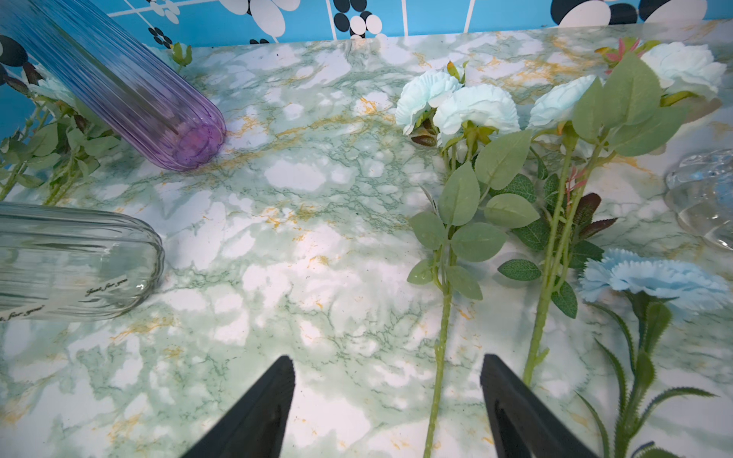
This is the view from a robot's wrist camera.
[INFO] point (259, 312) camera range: 252 millimeters.
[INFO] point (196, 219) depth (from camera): 314 millimeters.
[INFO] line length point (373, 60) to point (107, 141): 381 millimeters.
